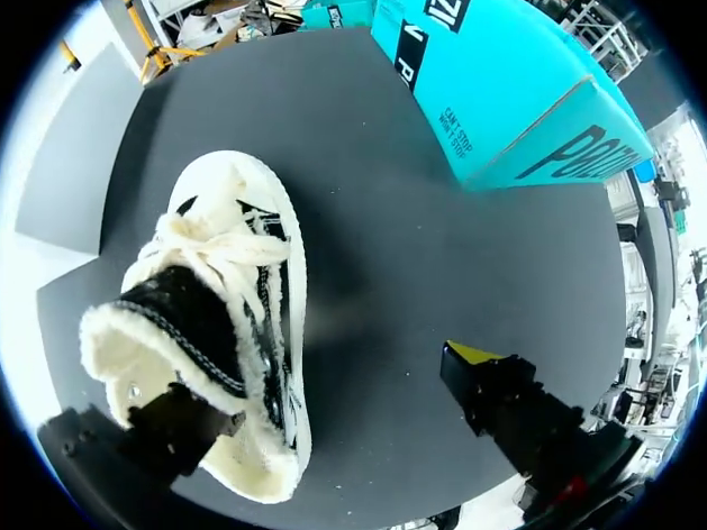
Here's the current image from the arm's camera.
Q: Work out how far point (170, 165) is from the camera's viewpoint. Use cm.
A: 17.3 cm
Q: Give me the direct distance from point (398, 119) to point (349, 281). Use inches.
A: 6.4 in
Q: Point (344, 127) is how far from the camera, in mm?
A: 191 mm
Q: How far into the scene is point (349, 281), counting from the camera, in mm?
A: 173 mm
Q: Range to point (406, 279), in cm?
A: 17.6 cm
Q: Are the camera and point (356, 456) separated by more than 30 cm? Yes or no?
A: No
